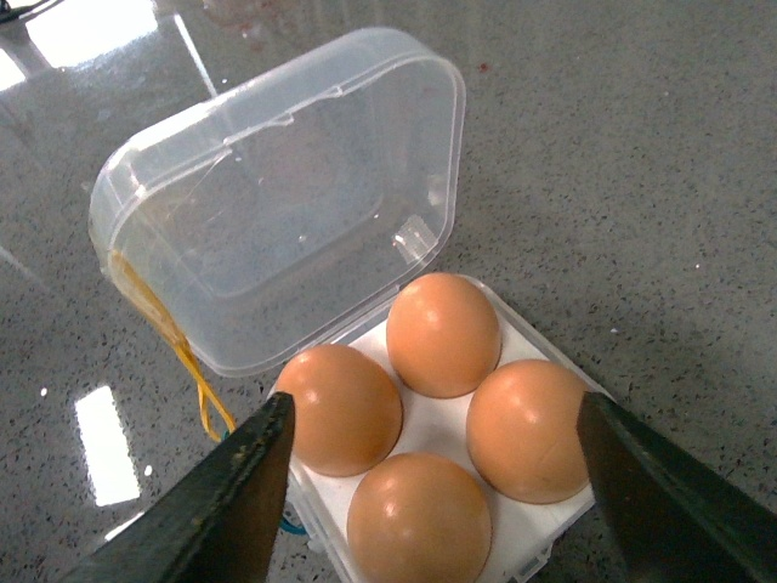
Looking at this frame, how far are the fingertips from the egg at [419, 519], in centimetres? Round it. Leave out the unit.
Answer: 4
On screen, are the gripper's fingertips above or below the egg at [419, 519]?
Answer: above
